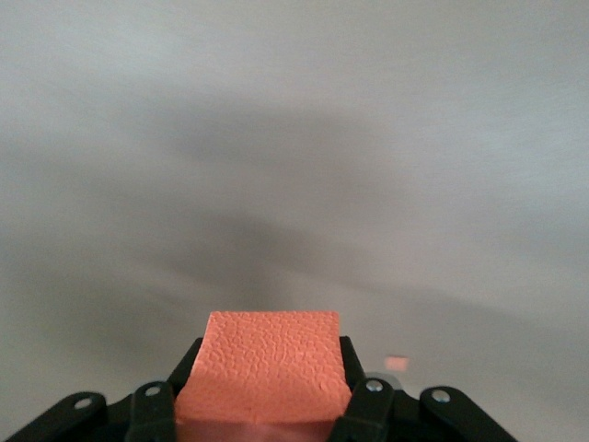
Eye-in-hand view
Camera distance of pixel column 417, row 69? approx. 221 millimetres
Could you estimate how far pixel column 268, row 167 is from the camera? approx. 257 millimetres
Does pixel column 576, row 282 appear closer to the camera than pixel column 15, row 70 in this picture? yes
